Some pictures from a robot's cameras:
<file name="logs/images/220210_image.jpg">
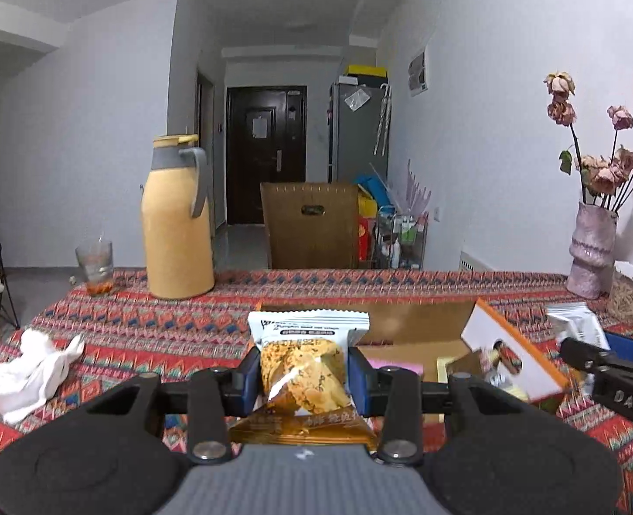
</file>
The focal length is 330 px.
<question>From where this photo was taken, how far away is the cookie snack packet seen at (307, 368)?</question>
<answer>~12.5 cm.</answer>
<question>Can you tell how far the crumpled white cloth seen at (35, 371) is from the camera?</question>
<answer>~27.8 cm.</answer>
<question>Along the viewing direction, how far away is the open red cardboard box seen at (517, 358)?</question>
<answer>~34.0 cm.</answer>
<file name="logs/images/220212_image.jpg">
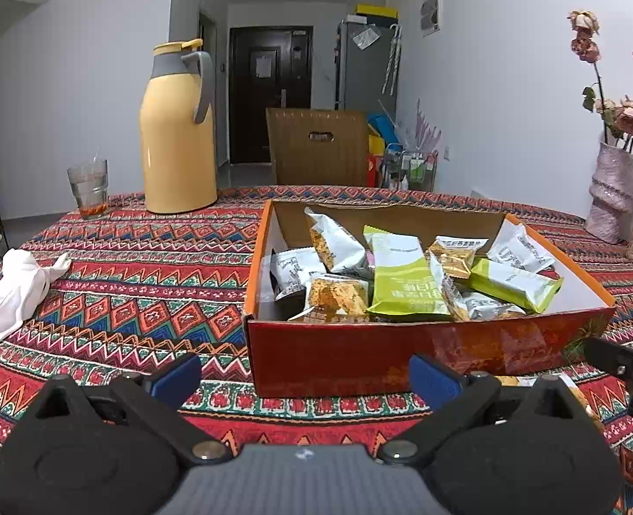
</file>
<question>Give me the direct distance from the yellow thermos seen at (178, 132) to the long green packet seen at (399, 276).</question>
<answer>~44.7 cm.</answer>
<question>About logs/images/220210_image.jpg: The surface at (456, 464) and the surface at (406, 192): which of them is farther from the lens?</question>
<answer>The surface at (406, 192).</answer>
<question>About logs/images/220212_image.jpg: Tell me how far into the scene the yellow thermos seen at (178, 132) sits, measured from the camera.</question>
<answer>~48.3 cm.</answer>
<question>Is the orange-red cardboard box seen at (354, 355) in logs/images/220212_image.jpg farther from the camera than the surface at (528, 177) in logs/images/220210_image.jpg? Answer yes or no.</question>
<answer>No.</answer>
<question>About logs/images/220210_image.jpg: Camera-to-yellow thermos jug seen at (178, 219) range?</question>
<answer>~55.4 cm.</answer>
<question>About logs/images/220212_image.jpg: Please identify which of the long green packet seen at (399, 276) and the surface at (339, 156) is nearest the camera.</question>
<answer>The long green packet seen at (399, 276).</answer>
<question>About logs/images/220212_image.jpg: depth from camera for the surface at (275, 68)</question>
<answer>~415.8 cm.</answer>
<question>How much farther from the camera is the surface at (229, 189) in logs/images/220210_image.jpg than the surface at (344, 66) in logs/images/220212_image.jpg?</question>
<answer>215.7 cm.</answer>
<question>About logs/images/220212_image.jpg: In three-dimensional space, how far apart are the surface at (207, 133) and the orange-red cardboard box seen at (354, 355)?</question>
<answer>~48.9 cm.</answer>
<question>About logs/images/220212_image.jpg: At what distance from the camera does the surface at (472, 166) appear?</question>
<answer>~156.3 cm.</answer>
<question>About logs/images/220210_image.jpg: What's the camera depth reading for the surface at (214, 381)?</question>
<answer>~9.0 cm.</answer>
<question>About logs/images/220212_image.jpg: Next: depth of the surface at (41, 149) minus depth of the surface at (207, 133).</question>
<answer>~170.1 cm.</answer>
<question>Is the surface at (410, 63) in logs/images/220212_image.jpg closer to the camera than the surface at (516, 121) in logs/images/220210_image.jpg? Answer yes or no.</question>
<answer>No.</answer>
